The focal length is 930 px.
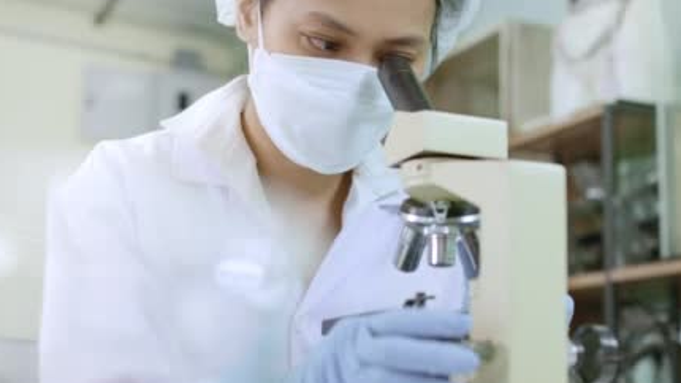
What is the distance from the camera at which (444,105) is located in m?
0.90

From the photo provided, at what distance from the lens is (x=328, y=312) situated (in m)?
0.80

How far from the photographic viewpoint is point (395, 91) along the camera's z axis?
70cm

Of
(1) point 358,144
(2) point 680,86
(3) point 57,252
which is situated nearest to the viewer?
(3) point 57,252

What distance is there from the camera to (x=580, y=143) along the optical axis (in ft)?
7.02

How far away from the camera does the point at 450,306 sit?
2.44 ft

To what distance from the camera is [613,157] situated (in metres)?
2.01

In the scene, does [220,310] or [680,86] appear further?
[680,86]

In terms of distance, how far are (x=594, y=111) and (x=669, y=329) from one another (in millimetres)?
505

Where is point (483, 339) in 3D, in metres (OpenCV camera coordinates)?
(0.09, 0.10, 0.62)

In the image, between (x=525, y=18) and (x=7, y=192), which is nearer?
(x=7, y=192)

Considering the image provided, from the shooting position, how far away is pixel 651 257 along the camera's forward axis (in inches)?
79.6

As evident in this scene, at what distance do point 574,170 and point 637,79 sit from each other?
325 mm

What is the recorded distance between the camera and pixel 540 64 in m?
2.19

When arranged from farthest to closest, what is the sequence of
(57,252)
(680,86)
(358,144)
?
(680,86) → (358,144) → (57,252)

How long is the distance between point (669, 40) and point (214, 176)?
4.91 feet

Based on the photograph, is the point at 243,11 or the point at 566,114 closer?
the point at 243,11

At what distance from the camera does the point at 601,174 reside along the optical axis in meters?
2.18

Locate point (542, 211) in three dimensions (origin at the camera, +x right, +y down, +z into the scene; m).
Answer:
(0.13, 0.01, 0.60)

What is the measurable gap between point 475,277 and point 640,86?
151cm

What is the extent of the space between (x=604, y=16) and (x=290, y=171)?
134cm

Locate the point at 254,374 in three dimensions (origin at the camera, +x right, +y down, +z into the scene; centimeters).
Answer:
(-6, 13, 69)

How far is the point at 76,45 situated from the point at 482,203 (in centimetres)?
35
